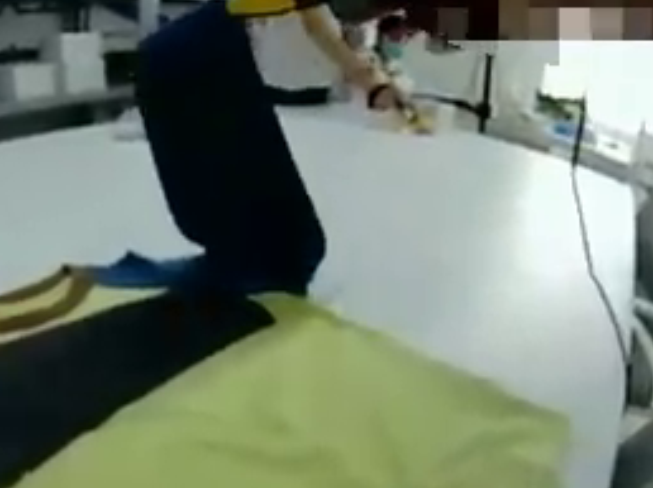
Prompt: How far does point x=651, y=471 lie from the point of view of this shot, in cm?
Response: 33 centimetres.

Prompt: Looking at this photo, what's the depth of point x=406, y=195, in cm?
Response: 88 centimetres.

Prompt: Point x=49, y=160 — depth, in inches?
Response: 34 inches.

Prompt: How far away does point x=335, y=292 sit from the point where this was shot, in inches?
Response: 20 inches.

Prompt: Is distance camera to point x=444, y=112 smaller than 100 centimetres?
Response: No.

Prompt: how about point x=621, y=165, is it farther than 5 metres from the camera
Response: No.

